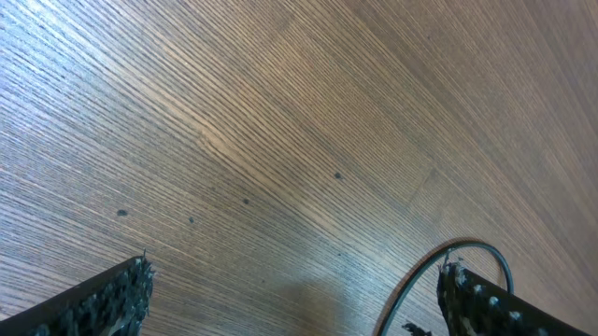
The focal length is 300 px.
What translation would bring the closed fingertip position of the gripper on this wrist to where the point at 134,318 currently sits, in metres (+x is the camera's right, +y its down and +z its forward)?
(-0.047, 0.010, -0.009)

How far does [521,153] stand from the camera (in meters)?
0.306

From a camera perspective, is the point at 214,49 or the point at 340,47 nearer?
the point at 214,49

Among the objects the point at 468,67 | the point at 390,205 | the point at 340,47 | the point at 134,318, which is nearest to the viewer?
the point at 134,318

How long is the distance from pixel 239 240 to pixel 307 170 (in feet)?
0.209

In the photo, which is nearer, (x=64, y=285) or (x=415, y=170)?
(x=64, y=285)

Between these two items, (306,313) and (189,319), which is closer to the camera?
(189,319)

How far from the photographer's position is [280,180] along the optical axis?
0.199 metres

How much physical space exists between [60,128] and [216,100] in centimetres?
7.8

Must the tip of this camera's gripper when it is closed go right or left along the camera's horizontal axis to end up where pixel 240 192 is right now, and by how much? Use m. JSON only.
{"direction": "left", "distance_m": 0.036}

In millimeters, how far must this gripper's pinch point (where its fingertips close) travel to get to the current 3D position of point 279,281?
120

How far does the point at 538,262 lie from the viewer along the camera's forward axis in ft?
1.121

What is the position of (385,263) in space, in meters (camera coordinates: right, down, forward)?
(0.069, 0.077, 0.245)

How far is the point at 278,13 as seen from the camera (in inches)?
7.35

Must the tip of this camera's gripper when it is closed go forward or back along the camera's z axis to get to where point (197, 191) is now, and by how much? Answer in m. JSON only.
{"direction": "forward", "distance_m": 0.082}

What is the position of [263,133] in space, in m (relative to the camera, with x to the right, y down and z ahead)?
(-0.022, -0.022, 0.191)

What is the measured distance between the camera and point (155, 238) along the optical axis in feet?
0.561

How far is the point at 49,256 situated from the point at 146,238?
44 mm

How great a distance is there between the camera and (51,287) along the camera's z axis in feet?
0.501

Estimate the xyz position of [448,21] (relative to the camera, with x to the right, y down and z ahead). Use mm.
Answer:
(121, -120, 246)

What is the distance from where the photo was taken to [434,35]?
24.1cm

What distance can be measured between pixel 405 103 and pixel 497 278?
22.0 centimetres

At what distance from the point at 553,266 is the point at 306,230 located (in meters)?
0.339

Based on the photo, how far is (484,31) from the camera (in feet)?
0.868

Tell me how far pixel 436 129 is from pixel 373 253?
116 millimetres

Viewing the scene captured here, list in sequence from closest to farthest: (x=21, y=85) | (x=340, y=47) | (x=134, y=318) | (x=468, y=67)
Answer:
(x=134, y=318), (x=21, y=85), (x=340, y=47), (x=468, y=67)

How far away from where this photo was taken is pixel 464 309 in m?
0.083
